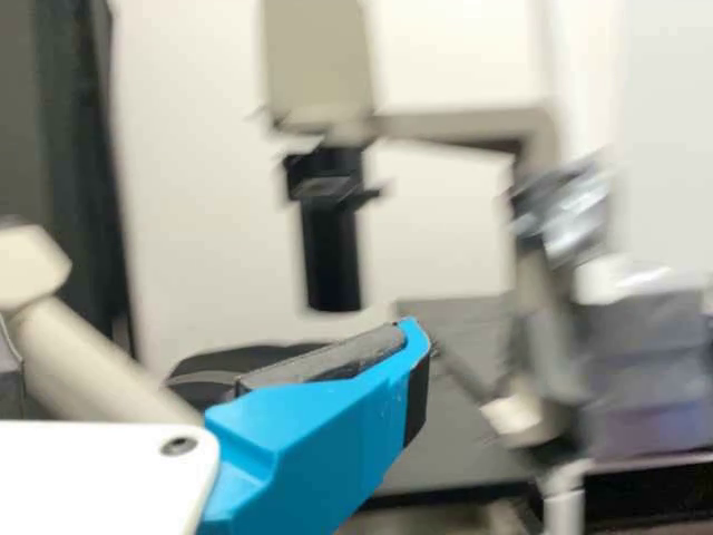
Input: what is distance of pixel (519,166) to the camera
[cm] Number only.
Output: 31
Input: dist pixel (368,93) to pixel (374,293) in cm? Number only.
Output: 81
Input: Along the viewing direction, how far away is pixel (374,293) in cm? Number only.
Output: 108
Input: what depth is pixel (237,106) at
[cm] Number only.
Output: 103
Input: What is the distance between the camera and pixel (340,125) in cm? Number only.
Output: 28
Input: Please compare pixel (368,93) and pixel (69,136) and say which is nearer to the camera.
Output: pixel (368,93)
